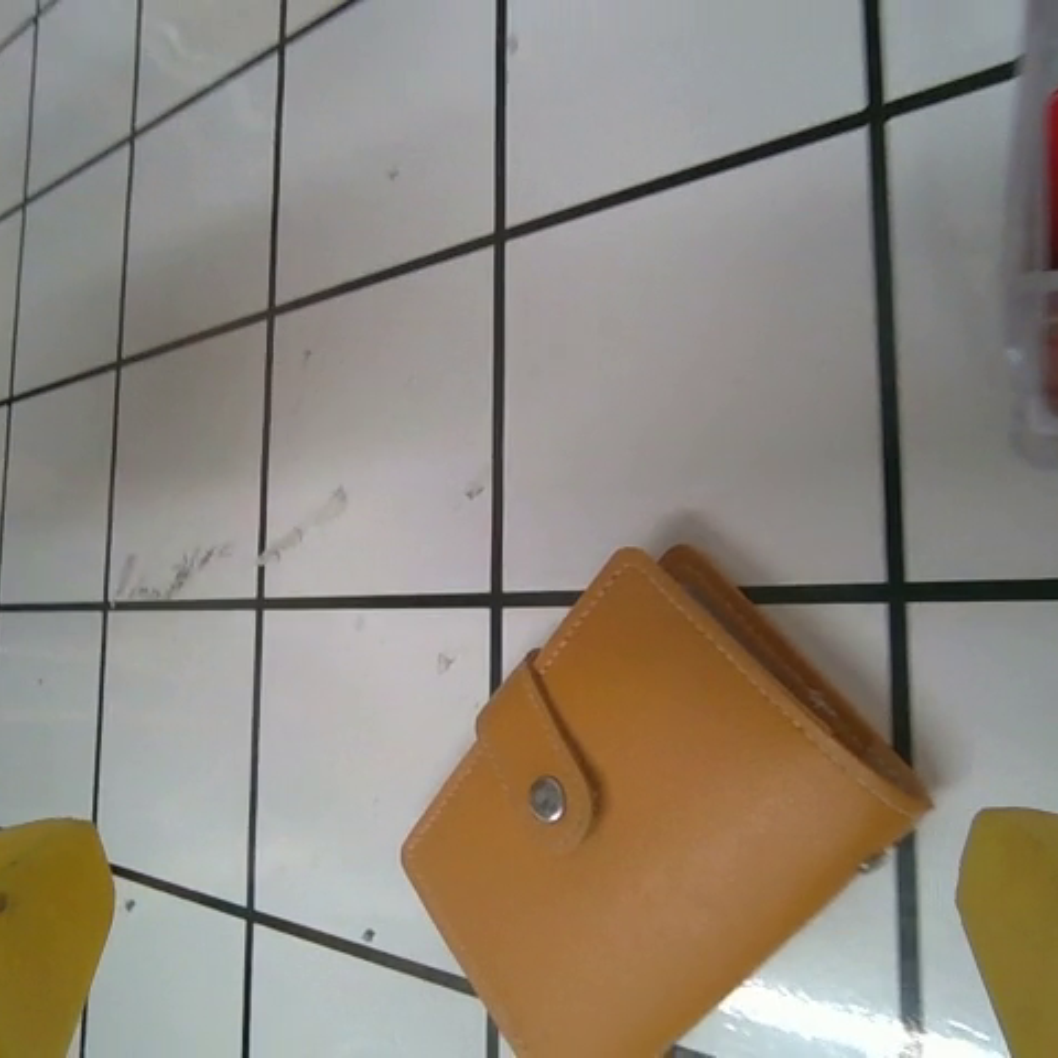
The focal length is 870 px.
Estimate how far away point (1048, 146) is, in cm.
12.1
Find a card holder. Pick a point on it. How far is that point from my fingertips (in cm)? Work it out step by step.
Where the fingertips would meet: pixel (532, 859), depth: about 9.3 cm
Card holder: pixel (668, 794), depth: about 17.5 cm
Forward = object depth - fingertip depth = 17.5 - 9.3 = 8.2 cm
Right of the fingertips: about 2.9 cm
Down from the fingertips: about 1.7 cm
Distance = sqrt(forward^2 + right^2 + down^2) = sqrt(8.2^2 + 2.9^2 + 1.7^2) = 8.9 cm
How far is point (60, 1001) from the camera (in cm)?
8.5
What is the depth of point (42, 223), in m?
0.414
